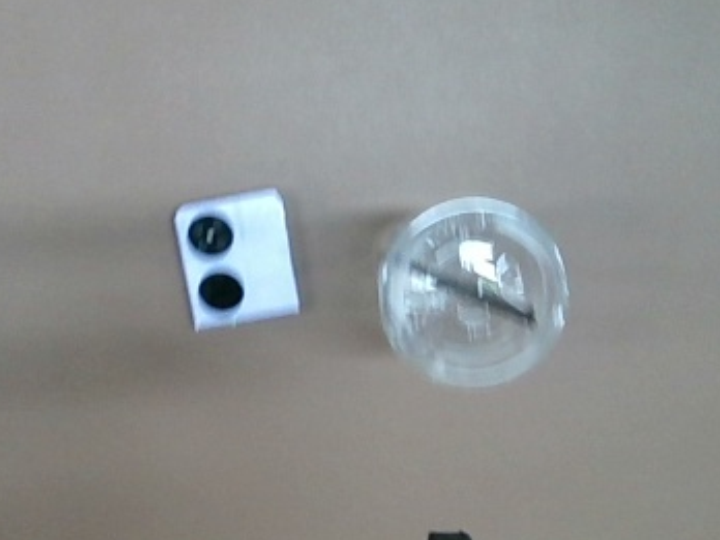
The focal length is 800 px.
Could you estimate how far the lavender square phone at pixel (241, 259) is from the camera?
55.6 cm.
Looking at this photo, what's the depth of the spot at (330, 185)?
55.7 cm.
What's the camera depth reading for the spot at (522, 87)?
56.0 cm.
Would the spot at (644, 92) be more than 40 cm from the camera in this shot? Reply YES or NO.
YES.
